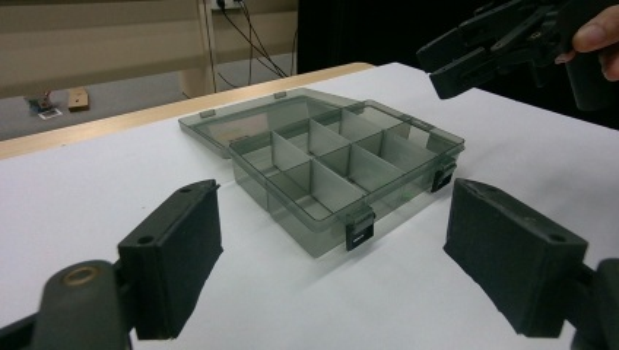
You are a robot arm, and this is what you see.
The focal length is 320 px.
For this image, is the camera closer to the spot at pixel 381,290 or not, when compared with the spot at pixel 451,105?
yep
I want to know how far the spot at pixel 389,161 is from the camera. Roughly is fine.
13 in
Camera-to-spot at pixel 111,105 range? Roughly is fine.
79 in
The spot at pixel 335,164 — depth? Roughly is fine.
12 in
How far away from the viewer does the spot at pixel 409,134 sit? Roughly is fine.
14 in
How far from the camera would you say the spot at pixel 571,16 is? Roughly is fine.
8 in
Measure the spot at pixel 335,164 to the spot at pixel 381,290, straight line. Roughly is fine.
5 in
